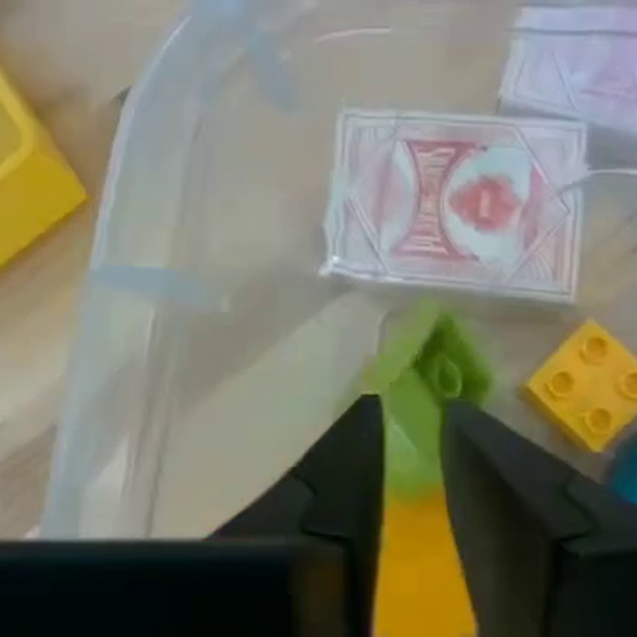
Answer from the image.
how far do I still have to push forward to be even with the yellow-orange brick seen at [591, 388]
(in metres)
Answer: 0.074 metres
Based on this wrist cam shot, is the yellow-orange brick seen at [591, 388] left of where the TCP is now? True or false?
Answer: false
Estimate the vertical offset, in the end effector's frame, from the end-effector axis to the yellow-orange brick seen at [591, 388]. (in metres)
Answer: down by 0.029 metres
